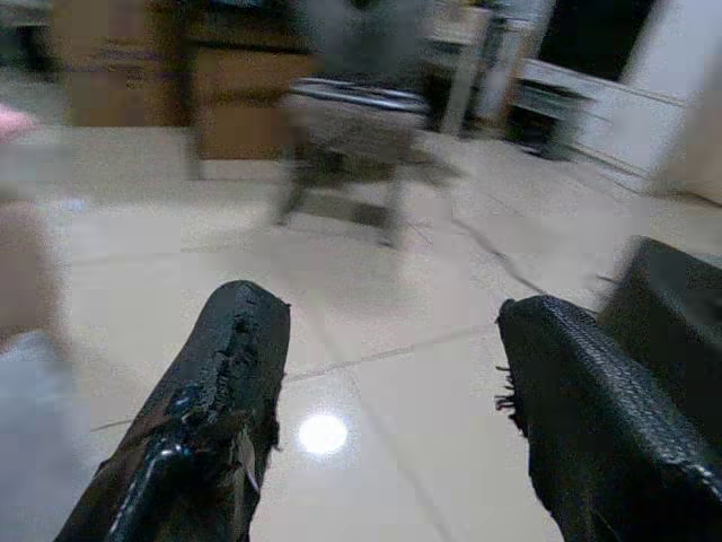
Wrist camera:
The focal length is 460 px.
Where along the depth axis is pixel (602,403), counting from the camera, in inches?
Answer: 2.5 in
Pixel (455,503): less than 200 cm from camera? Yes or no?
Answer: yes
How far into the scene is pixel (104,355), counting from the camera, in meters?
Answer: 0.931 m
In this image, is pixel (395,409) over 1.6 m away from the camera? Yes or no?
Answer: no
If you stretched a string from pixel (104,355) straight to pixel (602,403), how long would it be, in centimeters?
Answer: 103.9 cm
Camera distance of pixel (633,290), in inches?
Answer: 38.1 in
